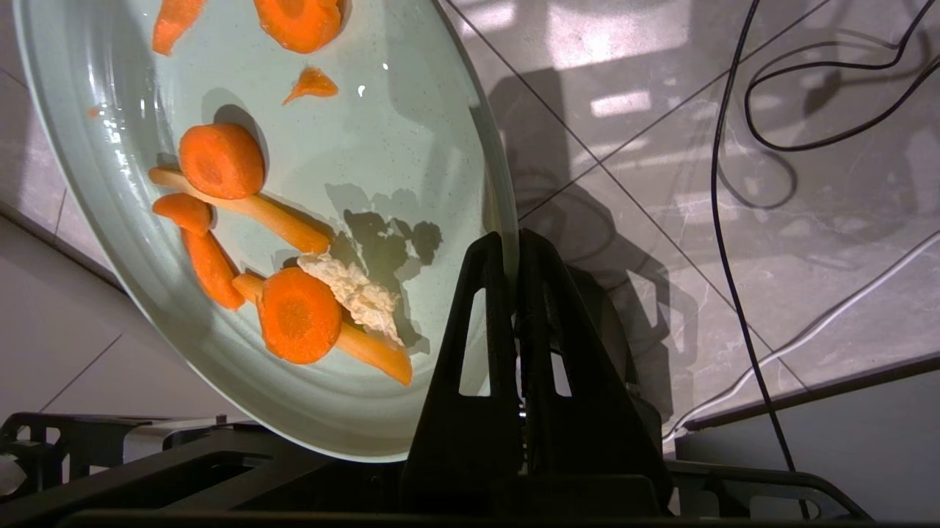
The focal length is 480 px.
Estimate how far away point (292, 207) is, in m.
0.17
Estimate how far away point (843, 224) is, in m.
0.55
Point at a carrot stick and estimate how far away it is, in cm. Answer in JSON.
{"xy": [252, 206], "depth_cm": 16.7}
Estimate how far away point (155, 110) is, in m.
0.17
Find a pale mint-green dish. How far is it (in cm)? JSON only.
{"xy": [383, 152], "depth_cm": 14.0}
